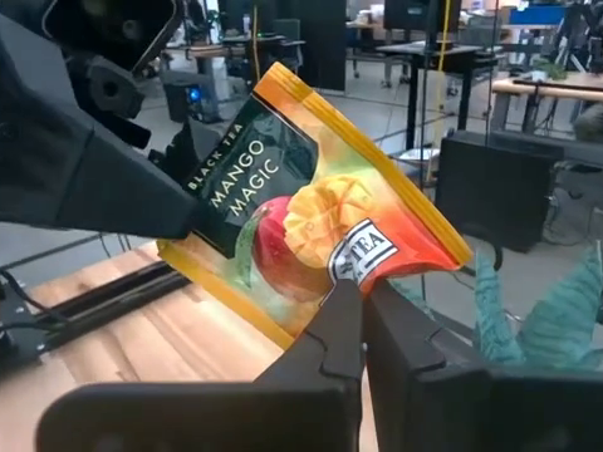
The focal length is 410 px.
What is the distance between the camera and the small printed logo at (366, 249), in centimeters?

About 10.5 centimetres

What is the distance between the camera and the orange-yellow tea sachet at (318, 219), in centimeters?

About 11.0 centimetres

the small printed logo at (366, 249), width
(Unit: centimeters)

About 1.1 centimetres

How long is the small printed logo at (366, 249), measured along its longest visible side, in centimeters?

About 1.7 centimetres

